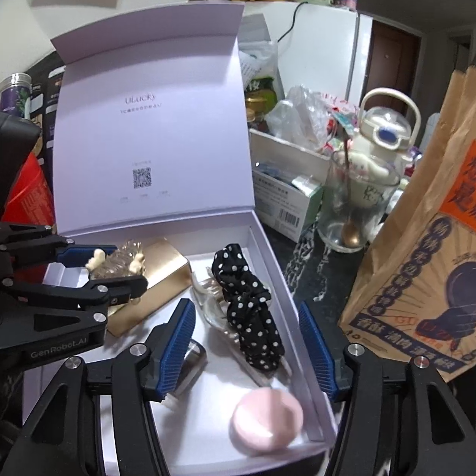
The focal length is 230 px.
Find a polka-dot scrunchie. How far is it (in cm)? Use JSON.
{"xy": [252, 317], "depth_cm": 14.0}
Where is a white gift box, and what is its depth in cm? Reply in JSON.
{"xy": [275, 272], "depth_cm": 19.1}
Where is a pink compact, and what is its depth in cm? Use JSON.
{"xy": [267, 419], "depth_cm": 12.9}
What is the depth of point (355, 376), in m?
0.063
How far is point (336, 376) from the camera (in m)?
0.066
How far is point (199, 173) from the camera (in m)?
0.221
